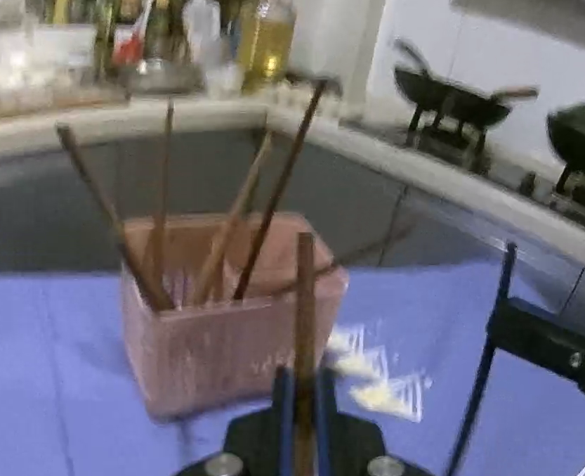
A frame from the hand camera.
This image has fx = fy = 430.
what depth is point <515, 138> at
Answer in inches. 43.9in
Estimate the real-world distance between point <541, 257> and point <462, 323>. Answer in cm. 27.0cm
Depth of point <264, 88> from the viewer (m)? 1.116m
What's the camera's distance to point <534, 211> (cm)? 67.2cm
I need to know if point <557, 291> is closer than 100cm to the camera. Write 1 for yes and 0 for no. 1
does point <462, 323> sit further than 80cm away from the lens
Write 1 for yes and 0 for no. 0
